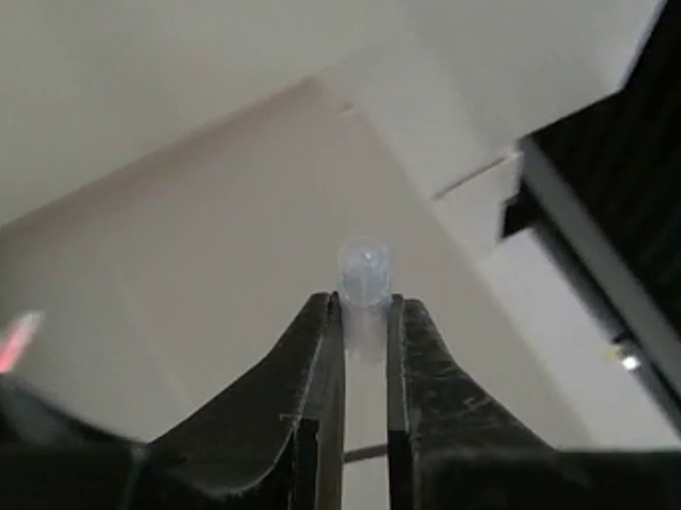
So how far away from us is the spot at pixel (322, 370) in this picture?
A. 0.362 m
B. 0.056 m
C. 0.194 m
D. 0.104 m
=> D. 0.104 m
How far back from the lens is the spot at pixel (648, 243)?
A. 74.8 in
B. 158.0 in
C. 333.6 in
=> B. 158.0 in
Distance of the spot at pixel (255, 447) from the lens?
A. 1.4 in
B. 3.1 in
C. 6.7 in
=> B. 3.1 in
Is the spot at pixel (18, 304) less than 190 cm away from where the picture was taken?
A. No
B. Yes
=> B. Yes
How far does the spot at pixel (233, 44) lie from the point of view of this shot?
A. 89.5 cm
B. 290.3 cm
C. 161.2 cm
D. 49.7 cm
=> A. 89.5 cm
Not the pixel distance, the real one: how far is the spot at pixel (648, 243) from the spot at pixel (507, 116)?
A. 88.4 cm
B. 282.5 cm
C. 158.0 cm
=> B. 282.5 cm
